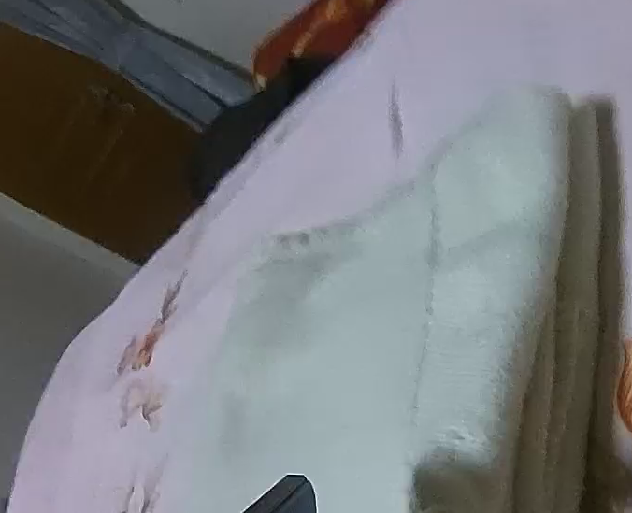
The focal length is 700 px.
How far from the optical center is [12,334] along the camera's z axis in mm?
2606

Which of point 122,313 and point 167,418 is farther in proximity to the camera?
point 122,313

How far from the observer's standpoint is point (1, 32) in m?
2.141

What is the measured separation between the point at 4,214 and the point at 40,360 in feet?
2.152

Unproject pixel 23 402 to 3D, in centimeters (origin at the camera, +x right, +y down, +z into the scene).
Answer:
(-115.6, 52.3, 249.8)

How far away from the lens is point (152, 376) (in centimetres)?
58.5

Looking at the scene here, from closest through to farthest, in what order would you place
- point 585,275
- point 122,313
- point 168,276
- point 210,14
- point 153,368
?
point 585,275
point 153,368
point 168,276
point 122,313
point 210,14

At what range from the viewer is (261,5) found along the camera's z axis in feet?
6.778

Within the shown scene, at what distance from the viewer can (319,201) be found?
1.482 ft

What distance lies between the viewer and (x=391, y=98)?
1.414 ft

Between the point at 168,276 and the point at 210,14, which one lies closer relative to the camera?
the point at 168,276

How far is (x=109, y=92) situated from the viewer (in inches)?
90.58

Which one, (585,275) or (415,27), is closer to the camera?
(585,275)

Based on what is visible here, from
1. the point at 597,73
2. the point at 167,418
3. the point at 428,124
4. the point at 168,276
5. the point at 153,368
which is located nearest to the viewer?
the point at 597,73

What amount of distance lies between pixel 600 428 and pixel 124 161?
251.2 centimetres

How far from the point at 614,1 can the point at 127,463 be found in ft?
1.627

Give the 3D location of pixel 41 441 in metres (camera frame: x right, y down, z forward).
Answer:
(-0.399, 0.246, 0.911)

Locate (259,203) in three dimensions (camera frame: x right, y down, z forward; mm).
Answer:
(-45, -42, 549)

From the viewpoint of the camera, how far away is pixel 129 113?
2.368 metres

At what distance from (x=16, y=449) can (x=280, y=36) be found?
5.814 ft

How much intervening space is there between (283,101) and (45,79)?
1381mm

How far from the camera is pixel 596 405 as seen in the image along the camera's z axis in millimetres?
197

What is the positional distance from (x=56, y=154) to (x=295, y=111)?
2.211m
